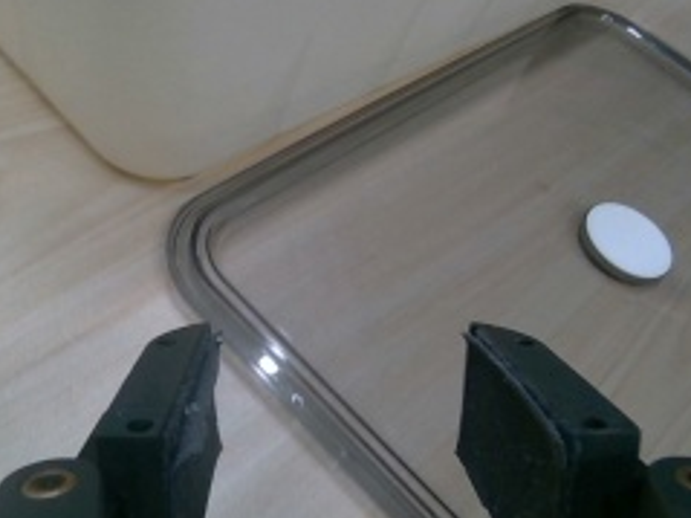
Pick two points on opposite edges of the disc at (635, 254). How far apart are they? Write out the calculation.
Real size: about 3.7 cm
Opposite edges: (589, 208), (661, 279)
Size in the image = sqrt((661 - 589)^2 + (279 - 208)^2) = 101 px
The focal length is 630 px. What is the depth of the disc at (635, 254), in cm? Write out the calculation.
Distance from the camera = focal length * real size / size in the image = 630 * 3.7 / 101 = 23.1 cm
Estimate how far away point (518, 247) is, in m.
0.229
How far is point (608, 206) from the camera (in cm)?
24.4
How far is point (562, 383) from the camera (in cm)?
8.2
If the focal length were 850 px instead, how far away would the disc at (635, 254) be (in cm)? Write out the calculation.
Distance from the camera = focal length * real size / size in the image = 850 * 3.7 / 101 = 31.1 cm
